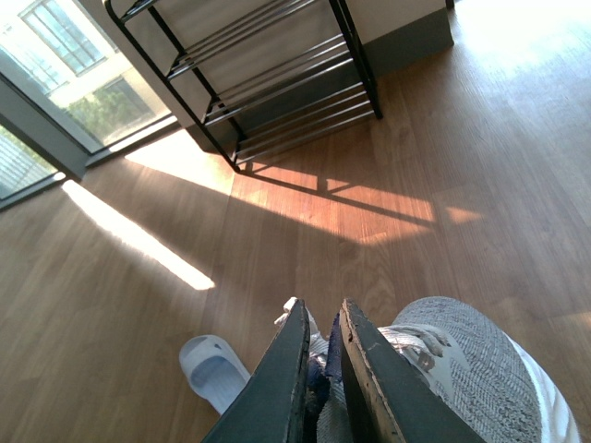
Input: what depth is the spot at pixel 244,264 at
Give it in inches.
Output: 35.5 in
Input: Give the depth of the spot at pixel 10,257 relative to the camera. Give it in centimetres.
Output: 163.3 cm
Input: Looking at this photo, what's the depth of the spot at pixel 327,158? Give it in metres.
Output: 1.021 m
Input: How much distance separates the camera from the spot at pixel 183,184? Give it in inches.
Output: 52.2 in
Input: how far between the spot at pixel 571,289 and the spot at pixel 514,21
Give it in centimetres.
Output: 85.0 cm
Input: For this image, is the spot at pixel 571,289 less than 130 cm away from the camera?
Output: yes
